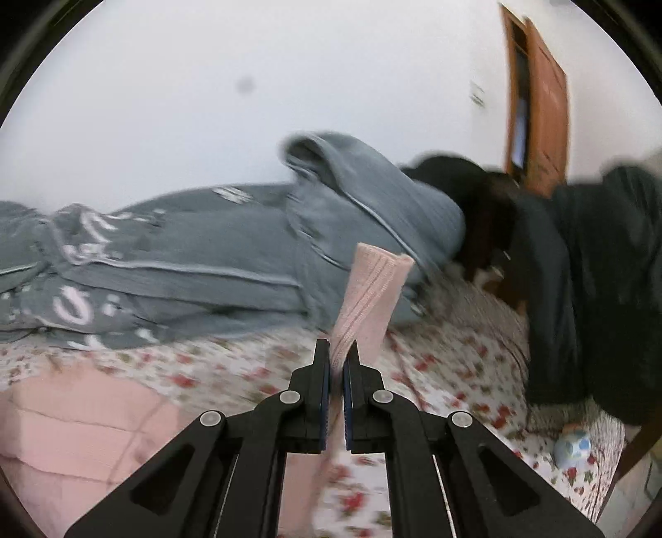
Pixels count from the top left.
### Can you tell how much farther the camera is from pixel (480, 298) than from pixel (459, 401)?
roughly 20.4 centimetres

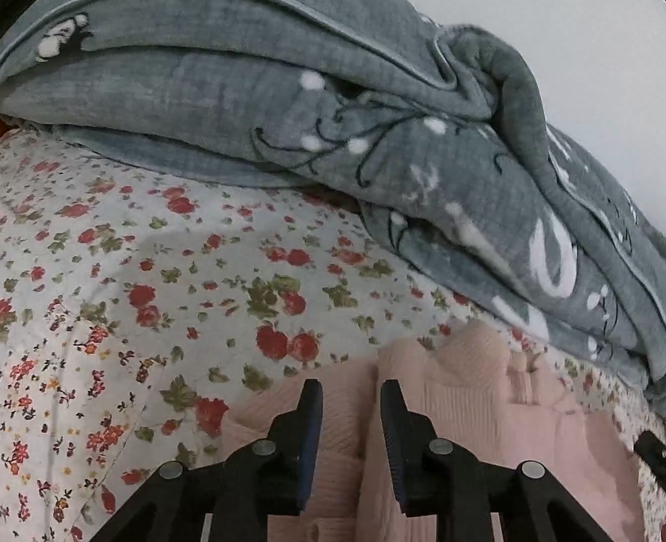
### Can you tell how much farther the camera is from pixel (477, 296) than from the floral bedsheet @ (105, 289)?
roughly 11.6 centimetres

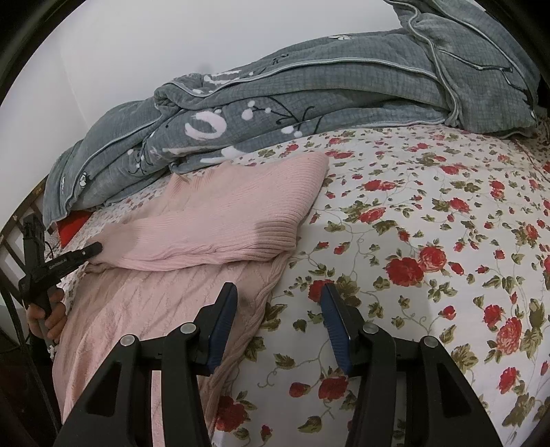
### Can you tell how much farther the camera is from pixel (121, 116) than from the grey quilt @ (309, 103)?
roughly 13.8 centimetres

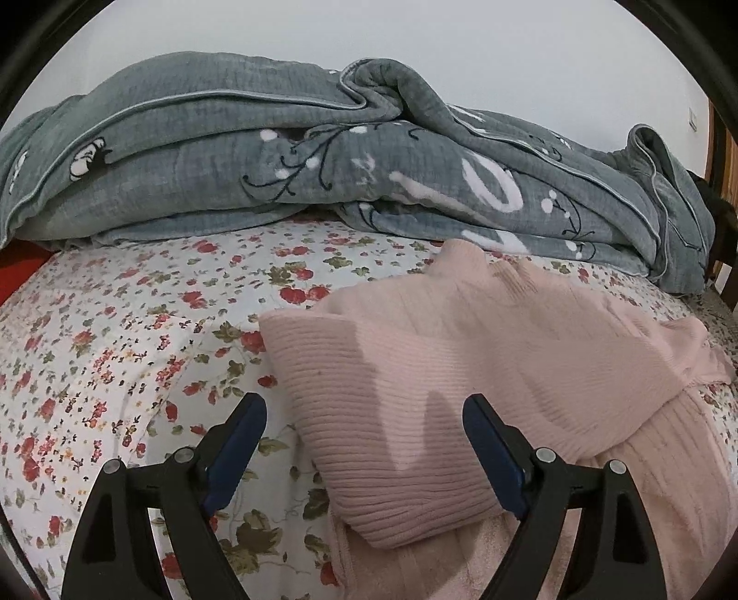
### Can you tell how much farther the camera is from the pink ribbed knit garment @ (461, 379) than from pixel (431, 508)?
roughly 6.3 centimetres

